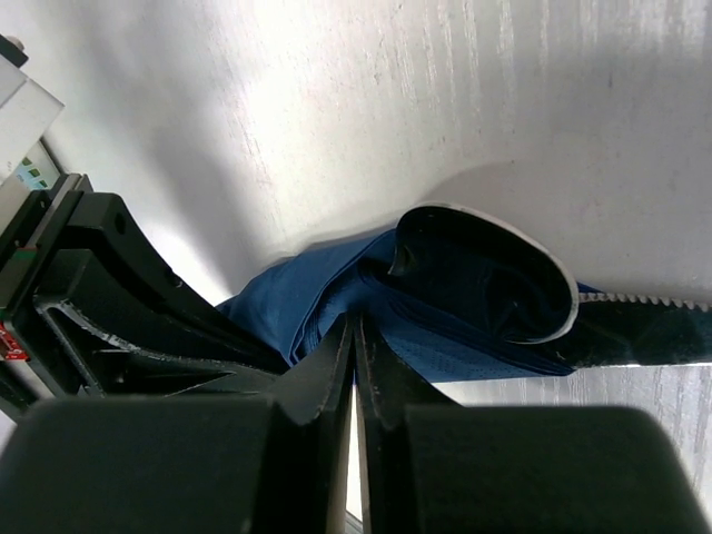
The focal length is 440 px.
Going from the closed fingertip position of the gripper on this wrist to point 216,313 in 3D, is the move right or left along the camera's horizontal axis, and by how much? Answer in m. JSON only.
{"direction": "left", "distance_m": 0.061}

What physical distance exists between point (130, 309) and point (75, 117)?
8.10 inches

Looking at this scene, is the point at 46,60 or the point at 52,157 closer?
the point at 46,60

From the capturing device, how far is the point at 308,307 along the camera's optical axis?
163 mm

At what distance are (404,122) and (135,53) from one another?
0.483 ft

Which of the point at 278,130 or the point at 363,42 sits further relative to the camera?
the point at 278,130

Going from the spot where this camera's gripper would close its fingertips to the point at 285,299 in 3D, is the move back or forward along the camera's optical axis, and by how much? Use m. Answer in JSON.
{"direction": "forward", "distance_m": 0.031}

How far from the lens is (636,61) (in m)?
0.073

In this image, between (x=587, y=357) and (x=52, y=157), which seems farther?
(x=52, y=157)

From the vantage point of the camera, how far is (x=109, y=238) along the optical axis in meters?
0.147

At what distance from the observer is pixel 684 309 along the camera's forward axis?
0.289 feet

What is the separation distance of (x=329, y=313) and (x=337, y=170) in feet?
0.165

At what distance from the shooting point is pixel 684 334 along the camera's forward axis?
0.091m

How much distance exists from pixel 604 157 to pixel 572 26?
25 mm

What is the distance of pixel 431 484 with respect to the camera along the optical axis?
0.031 m

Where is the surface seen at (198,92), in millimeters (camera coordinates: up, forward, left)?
(67, 170, 62)

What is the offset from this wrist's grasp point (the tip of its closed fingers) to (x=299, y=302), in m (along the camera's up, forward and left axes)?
(0.003, 0.020, 0.020)

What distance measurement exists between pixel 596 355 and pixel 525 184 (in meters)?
0.047

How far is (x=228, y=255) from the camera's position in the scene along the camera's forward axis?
0.227m

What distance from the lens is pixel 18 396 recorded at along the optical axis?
147 mm

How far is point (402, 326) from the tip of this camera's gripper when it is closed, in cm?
2.2

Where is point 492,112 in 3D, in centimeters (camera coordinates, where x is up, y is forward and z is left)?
(3.3, 9.3, -3.0)

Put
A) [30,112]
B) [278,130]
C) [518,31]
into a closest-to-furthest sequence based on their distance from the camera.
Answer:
[518,31] < [30,112] < [278,130]

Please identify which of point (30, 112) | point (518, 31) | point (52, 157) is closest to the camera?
point (518, 31)

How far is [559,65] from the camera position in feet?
0.264

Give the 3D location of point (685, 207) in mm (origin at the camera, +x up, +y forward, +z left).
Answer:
(10, 79, -61)
